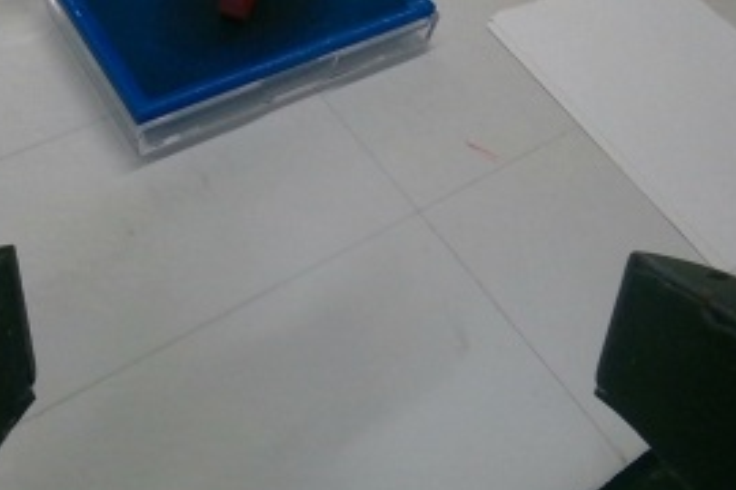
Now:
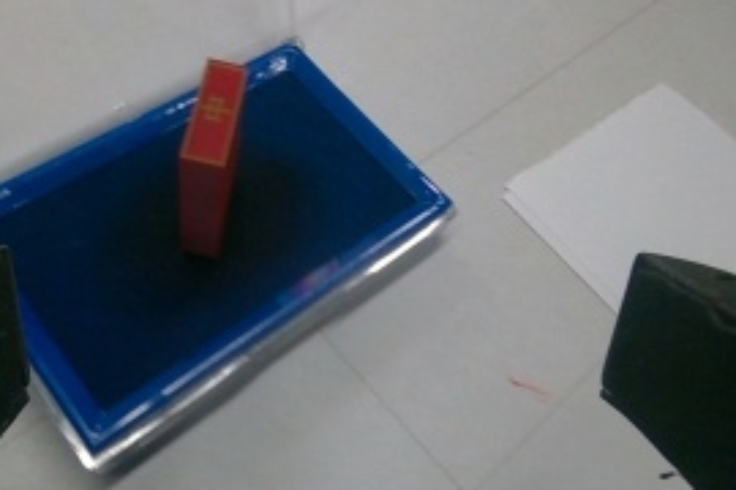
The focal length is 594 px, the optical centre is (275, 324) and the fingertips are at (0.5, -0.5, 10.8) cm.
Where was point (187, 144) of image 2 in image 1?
out of view
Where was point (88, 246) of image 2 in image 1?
[152, 4]
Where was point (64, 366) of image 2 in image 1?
[126, 70]
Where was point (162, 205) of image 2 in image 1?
out of view
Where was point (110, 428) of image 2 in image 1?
[153, 108]
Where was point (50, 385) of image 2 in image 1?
[114, 79]
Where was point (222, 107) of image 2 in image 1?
out of view
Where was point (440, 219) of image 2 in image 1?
[426, 19]
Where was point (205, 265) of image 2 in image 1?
[235, 27]
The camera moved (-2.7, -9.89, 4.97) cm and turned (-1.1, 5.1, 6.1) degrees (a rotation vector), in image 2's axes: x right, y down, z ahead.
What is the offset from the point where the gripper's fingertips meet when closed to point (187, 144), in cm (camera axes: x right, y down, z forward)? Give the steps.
Match in image 1: out of view, so can't triangulate
Depth ≈ 13.7 cm
Right of the camera = (x − centre x) × depth ÷ focal length = (187 − 275) × 13.7 ÷ 594 = -2.0 cm
Down from the camera = (y − centre y) × depth ÷ focal length = (144 − 324) × 13.7 ÷ 594 = -4.2 cm
Offset = (right, down, depth) − fingertips = (-2.0, -4.2, 13.7) − (0.5, -0.5, 10.8) = (-2.5, -3.7, 2.9) cm
Between the fingers? no
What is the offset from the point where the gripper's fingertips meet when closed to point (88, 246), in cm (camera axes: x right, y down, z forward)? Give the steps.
Match in image 1: (152, 4)
Lens distortion: small
With the camera's turn undone = (152, 4) rotated by (1.1, -5.1, -6.1) degrees = (59, -1)
Parallax in y = -1 − 246 = -247 px
Pixels from centre = -1 − 324 = -325 px
Depth = (focal length × move down − pixels from centre × move ahead) ÷ parallax = (594 × (-9.89) − (-325) × 4.97) ÷ (-247) = (-5874.66 − (-1615.25)) ÷ (-247) = -4259.41 ÷ (-247) = 17.2 cm
Right of the camera = (x − centre x) × depth ÷ focal length = (88 − 275) × 17.2 ÷ 594 = -5.4 cm
Down from the camera = (y − centre y) × depth ÷ focal length = (246 − 324) × 17.2 ÷ 594 = -2.3 cm
Offset = (right, down, depth) − fingertips = (-5.4, -2.3, 17.2) − (0.5, -0.5, 10.8) = (-5.9, -1.8, 6.4) cm
Between the fingers? no
